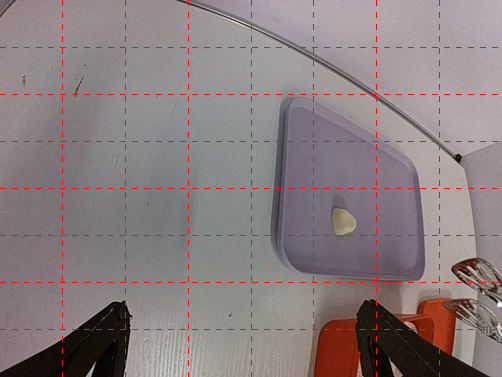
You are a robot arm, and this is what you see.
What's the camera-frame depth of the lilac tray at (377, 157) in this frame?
39 cm
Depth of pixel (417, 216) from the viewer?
41 cm
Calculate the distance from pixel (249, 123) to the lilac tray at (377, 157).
23 cm
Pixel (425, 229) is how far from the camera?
42 cm
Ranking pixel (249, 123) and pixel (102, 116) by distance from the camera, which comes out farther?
Pixel (249, 123)
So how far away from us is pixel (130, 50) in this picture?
25 cm
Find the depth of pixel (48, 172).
19 cm
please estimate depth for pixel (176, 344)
19 cm
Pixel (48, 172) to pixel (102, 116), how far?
7 cm
